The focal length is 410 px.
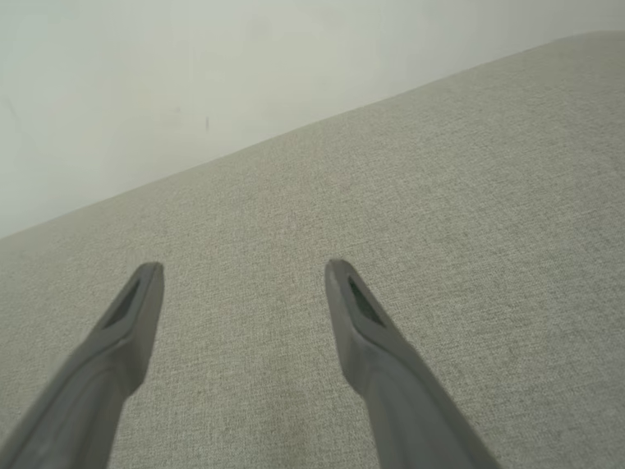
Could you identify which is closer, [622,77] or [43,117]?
[622,77]

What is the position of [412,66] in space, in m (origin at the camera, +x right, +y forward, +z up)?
(0.140, 0.607, 0.238)

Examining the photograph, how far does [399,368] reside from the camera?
0.252 feet

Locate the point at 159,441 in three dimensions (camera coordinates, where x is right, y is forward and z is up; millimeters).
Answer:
(-78, 190, -107)

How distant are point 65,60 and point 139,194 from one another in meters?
0.28

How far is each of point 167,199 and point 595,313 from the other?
356 millimetres

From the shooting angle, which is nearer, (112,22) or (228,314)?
(228,314)

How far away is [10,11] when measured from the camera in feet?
1.67

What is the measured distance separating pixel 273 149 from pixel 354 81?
9.62 inches

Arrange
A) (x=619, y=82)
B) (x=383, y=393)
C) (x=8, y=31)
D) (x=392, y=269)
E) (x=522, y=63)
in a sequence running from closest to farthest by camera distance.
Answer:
(x=383, y=393), (x=392, y=269), (x=619, y=82), (x=522, y=63), (x=8, y=31)

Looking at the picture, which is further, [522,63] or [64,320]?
[522,63]

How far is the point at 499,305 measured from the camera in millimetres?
203

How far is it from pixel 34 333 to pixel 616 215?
385 millimetres

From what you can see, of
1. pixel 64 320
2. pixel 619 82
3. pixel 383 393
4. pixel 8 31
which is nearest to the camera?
pixel 383 393

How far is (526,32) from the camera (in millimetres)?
596

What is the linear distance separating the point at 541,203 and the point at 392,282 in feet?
0.32

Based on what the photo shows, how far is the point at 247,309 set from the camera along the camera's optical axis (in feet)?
0.79

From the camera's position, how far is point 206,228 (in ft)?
1.06

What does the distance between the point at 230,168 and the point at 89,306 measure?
0.20 meters

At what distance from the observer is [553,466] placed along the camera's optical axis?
0.497 feet

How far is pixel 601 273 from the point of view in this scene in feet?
0.67

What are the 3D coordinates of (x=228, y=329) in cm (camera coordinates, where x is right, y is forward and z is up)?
(-5.0, 23.1, -5.7)

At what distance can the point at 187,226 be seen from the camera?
13.22 inches
